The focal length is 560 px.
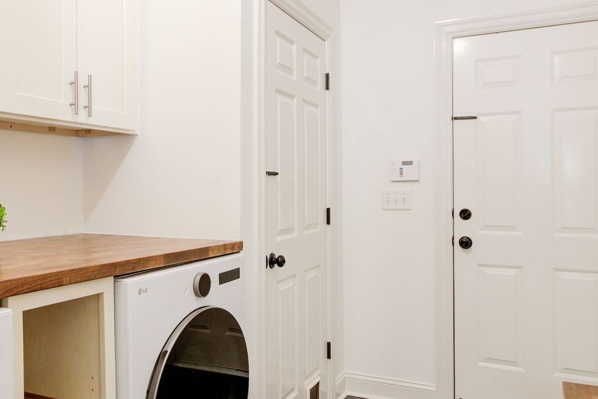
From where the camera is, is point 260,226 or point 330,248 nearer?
point 260,226

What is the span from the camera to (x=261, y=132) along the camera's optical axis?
2.19 metres

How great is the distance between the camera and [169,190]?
6.98ft

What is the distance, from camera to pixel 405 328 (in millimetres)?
3171

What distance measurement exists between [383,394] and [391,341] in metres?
0.30

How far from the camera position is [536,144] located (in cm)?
293

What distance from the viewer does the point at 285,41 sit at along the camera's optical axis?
8.16 feet

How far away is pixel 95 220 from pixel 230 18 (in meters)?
1.00

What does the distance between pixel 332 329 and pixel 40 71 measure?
203cm

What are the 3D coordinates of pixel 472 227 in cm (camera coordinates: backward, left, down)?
(-305, -89, 14)

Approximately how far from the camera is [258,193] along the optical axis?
85.3 inches

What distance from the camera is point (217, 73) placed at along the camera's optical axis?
6.72ft

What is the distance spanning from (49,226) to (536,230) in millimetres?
2323

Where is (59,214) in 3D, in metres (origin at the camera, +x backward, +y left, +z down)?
(-2.15, 0.97, 0.06)

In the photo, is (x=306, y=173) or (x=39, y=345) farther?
(x=306, y=173)

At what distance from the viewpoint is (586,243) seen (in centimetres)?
290

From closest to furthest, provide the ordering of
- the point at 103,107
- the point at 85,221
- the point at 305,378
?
1. the point at 103,107
2. the point at 85,221
3. the point at 305,378

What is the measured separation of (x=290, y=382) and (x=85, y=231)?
1.11 metres

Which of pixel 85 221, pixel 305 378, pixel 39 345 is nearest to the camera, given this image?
pixel 39 345

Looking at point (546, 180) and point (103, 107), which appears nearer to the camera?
point (103, 107)

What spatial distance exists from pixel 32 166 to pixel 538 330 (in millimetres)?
2513

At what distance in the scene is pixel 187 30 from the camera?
2095 mm

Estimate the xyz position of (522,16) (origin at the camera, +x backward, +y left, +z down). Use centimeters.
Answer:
(-293, -111, -93)
